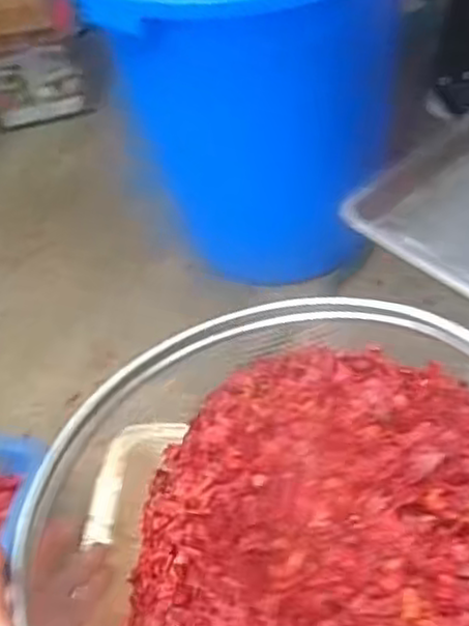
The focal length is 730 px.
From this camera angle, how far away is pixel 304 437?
56.4 cm

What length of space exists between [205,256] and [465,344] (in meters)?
0.90

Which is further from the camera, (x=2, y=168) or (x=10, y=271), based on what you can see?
(x=2, y=168)

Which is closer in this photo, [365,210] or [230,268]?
[365,210]

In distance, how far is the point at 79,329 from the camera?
4.732ft

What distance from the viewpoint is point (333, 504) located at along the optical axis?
20.20 inches

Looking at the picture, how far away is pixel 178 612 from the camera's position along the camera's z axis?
1.672 ft

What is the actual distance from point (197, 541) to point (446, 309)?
851 millimetres

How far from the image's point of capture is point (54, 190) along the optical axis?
66.34 inches

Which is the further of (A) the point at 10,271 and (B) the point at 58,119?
(B) the point at 58,119

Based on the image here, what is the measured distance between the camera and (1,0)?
1745mm

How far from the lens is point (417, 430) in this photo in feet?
1.79

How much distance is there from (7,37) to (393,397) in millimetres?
1535

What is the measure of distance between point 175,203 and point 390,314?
0.85 meters

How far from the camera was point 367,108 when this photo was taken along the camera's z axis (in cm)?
123.4

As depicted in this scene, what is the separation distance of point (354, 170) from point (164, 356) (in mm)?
759

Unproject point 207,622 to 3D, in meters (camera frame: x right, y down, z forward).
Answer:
(-0.018, 0.211, 0.486)

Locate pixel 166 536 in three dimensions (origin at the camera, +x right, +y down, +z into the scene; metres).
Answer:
(-0.052, 0.174, 0.562)

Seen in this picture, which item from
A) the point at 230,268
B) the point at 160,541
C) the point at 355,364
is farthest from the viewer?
the point at 230,268

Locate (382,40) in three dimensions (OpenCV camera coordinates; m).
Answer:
(0.232, -0.416, 1.159)

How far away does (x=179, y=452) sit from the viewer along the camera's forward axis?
2.094ft

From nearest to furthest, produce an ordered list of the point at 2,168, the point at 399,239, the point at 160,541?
1. the point at 160,541
2. the point at 399,239
3. the point at 2,168

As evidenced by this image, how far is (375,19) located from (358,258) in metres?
0.40
